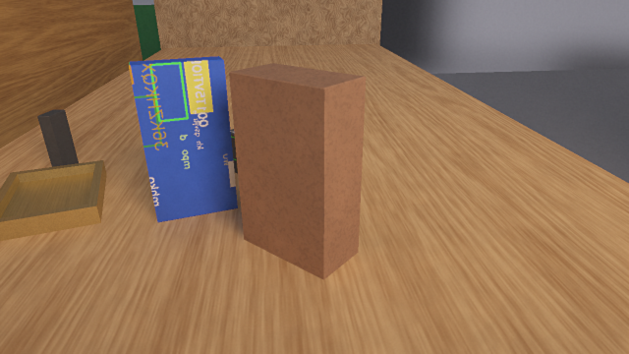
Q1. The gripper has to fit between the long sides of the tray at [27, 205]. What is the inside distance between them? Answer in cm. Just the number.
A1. 7.8

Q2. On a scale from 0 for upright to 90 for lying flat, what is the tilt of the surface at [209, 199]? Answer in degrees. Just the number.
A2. 0

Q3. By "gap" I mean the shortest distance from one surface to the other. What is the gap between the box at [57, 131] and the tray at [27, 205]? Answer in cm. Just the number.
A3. 2.2

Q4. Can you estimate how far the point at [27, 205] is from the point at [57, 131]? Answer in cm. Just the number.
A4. 11.2

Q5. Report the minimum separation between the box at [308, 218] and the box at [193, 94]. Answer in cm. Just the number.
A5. 4.8

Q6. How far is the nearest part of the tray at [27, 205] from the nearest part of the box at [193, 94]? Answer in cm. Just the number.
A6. 5.1

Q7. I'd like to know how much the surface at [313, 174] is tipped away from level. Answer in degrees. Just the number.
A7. 90

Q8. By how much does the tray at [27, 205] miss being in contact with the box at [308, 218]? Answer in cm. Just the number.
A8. 14.6

